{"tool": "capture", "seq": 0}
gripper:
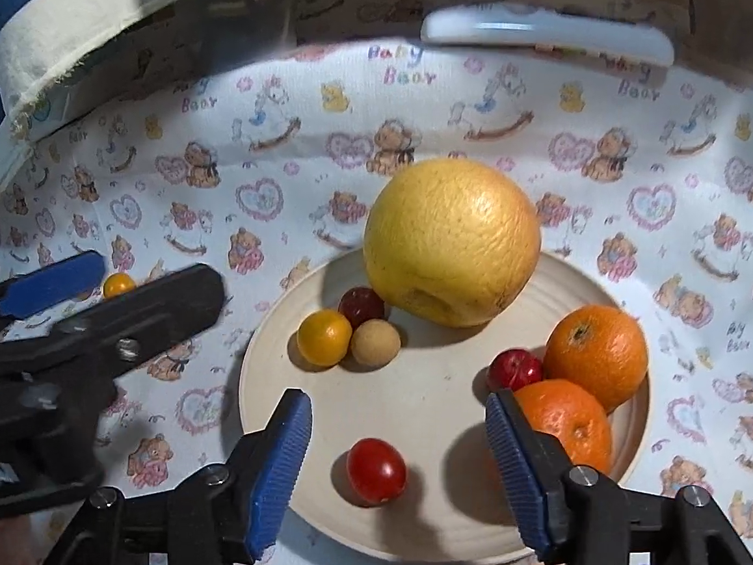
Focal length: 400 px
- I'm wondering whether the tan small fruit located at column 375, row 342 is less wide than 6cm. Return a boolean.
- true
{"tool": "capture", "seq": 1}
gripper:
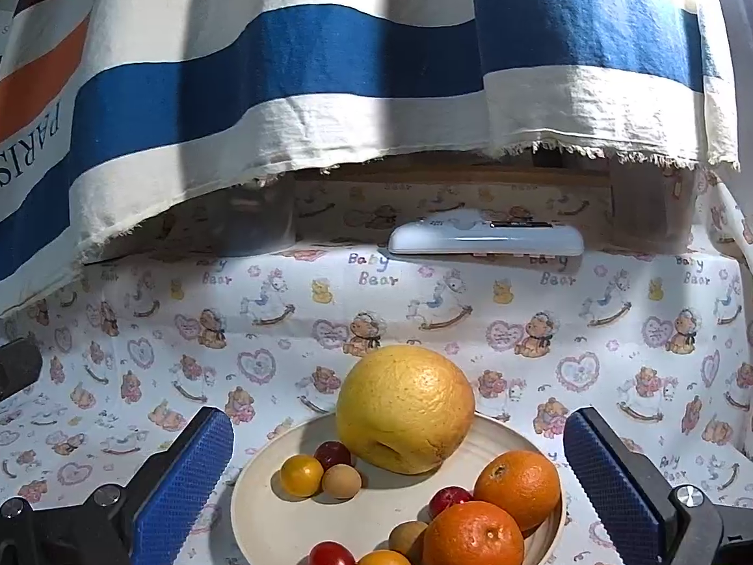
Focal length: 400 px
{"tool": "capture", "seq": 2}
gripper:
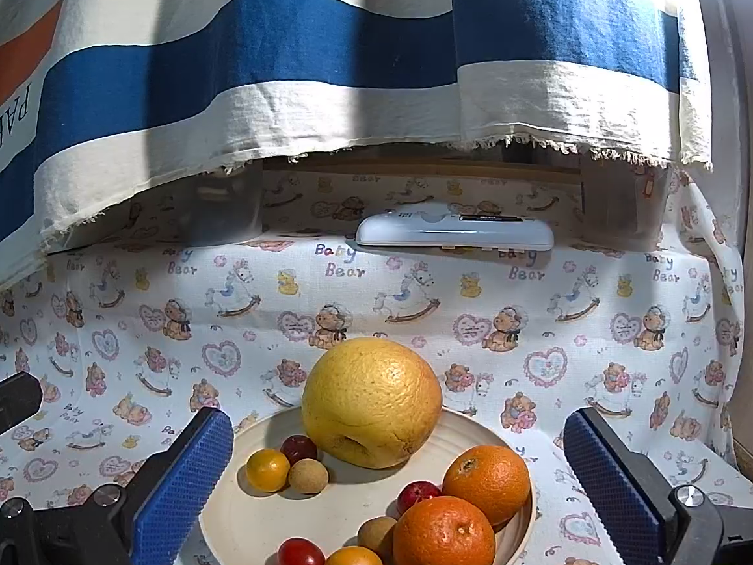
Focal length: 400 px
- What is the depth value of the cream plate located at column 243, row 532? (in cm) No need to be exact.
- 19cm
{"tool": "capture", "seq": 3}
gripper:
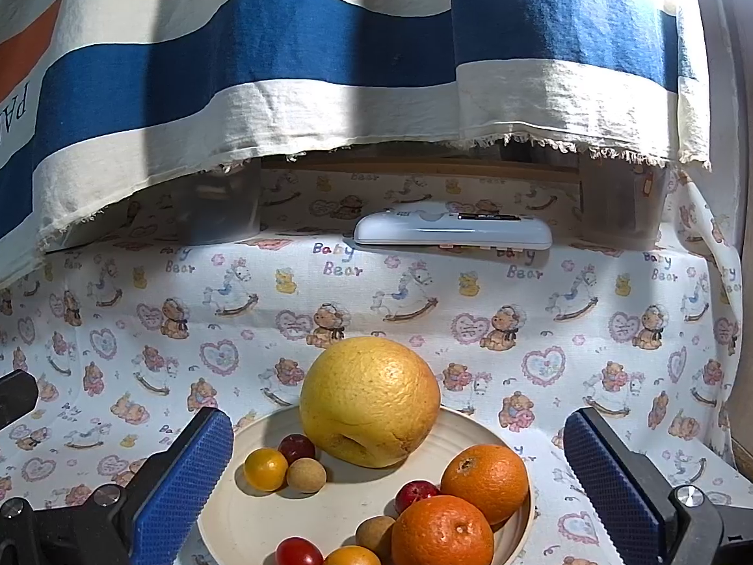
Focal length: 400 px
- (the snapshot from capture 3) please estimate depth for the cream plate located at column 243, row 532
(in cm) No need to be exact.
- 19cm
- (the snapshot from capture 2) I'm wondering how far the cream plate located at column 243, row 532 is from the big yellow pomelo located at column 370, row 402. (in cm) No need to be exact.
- 11cm
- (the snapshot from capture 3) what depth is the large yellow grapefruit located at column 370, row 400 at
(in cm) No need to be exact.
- 22cm
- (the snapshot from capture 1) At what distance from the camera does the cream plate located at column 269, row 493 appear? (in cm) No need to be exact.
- 23cm
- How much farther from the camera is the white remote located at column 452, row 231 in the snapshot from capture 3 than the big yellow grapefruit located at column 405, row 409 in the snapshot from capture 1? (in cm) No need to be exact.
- 5cm
